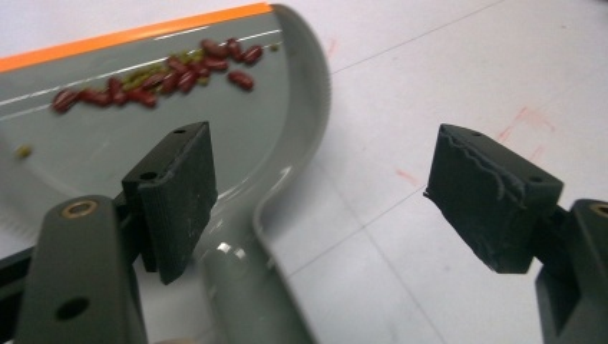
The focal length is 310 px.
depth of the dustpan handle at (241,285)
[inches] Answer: 5.5 inches
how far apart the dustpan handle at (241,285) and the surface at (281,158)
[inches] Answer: 2.7 inches
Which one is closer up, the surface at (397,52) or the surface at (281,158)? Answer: the surface at (281,158)
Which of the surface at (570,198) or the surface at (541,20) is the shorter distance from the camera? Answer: the surface at (570,198)
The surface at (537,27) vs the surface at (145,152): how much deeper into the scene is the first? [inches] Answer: 3.5 inches
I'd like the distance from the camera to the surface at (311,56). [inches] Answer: 8.1 inches
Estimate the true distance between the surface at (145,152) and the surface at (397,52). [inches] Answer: 6.9 inches
